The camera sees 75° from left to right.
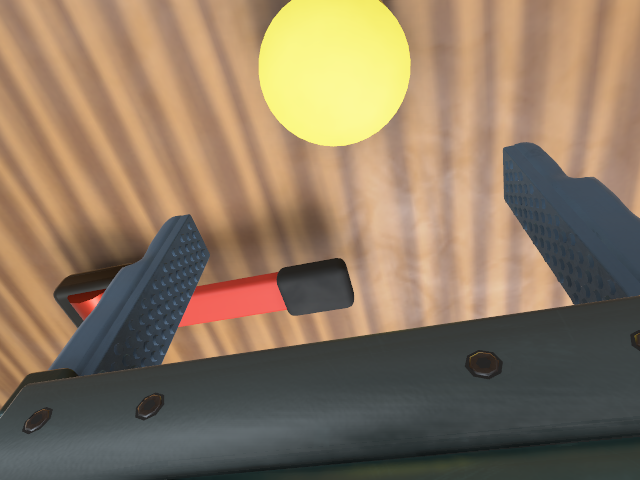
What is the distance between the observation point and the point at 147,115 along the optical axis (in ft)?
0.927

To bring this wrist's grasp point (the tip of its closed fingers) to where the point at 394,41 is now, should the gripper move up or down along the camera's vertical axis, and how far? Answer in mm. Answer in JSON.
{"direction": "up", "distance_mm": 82}

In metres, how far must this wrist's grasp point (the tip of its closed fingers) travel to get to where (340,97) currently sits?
0.084

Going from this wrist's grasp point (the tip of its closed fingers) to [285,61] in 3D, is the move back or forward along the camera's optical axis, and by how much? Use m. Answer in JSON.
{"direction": "forward", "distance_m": 0.051}

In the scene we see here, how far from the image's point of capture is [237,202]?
317 mm

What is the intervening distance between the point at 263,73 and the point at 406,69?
2.80 inches

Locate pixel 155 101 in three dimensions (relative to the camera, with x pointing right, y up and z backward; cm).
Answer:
(-10.9, 9.1, -27.7)

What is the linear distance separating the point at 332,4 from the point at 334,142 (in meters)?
0.066

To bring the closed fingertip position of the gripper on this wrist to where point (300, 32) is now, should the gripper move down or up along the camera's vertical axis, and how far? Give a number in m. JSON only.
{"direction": "up", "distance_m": 0.084}

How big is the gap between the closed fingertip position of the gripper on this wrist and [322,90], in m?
0.085

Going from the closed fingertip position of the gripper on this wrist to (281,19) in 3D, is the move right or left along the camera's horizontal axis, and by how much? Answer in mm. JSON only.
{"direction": "left", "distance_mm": 26}

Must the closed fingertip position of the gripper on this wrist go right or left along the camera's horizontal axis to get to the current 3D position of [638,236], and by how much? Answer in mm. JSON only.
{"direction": "right", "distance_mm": 58}

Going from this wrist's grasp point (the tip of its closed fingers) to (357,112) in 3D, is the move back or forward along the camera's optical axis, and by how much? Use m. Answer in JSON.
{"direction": "forward", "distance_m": 0.063}

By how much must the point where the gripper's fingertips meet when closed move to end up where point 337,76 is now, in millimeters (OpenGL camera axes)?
(1, 68, -54)

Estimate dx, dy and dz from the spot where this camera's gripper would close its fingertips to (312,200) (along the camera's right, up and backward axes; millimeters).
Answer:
(-14, 17, -161)

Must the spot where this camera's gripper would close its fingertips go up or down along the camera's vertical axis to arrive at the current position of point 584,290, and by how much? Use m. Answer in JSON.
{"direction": "down", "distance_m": 0.023}

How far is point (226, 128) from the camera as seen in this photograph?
28.5 cm

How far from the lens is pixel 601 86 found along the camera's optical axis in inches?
10.19

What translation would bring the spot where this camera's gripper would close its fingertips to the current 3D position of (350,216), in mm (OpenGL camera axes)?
(15, 6, -167)

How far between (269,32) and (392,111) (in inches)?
2.84
